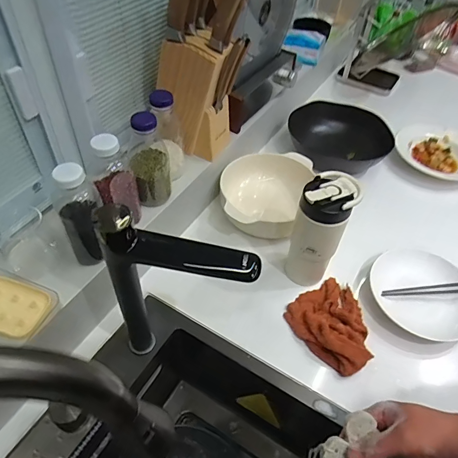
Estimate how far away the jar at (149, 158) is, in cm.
65.9
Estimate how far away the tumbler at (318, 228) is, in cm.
68.3
